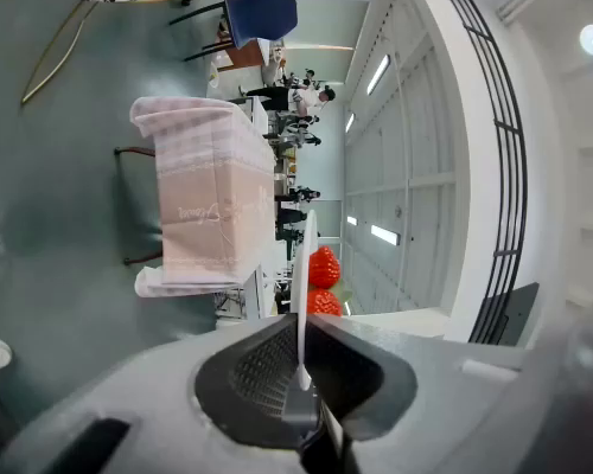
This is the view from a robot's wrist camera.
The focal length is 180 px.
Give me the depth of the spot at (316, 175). 5.1 metres
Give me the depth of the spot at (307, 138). 4.9 metres
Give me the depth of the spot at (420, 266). 2.4 metres
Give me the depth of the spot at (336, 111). 4.6 metres
